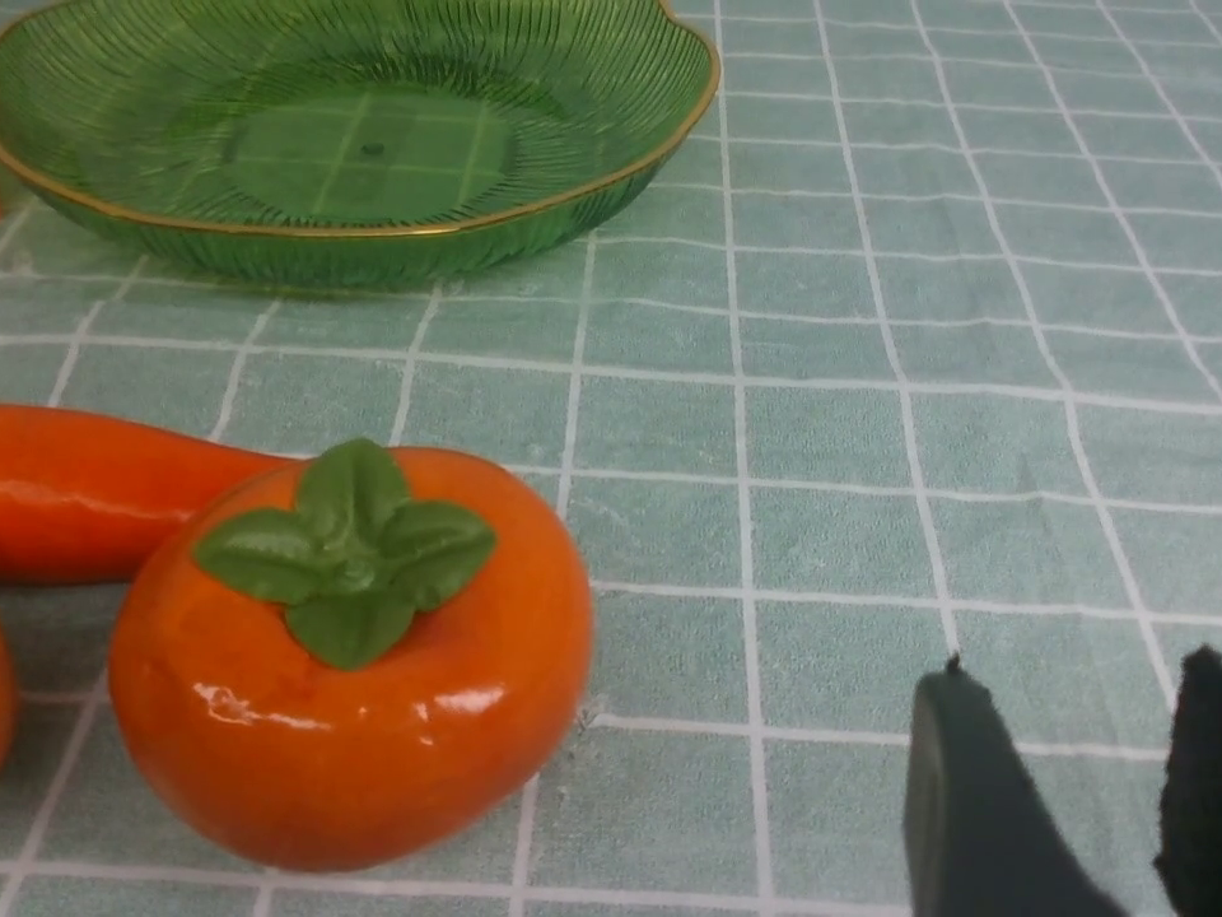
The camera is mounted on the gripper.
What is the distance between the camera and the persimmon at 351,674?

19.4 cm

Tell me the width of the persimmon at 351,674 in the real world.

8.8 cm

